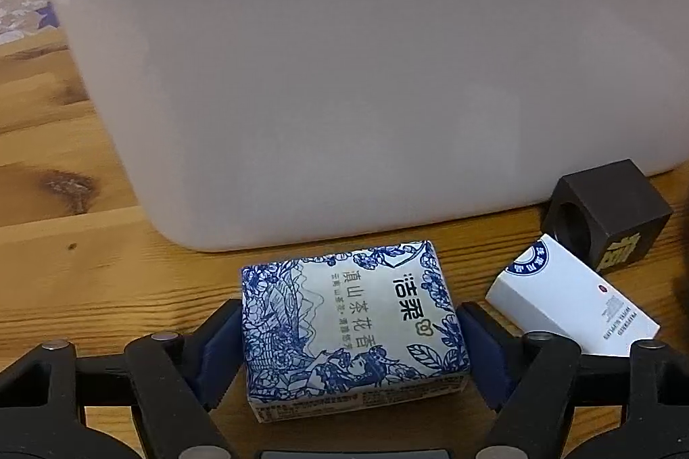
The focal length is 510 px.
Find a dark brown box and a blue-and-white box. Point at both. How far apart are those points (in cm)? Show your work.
Dark brown box: pixel (605, 213), depth ≈ 17.1 cm
Blue-and-white box: pixel (357, 329), depth ≈ 13.6 cm
Difference across the image ≈ 9.7 cm
Depth difference = 17.1 − 13.6 = 3.5 cm
Distance = √(difference across the image² + depth difference²) = √(9.7² + 3.5²) = 10.3 cm
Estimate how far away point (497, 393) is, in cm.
10.8
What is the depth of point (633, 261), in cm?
19.4
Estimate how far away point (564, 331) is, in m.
0.156
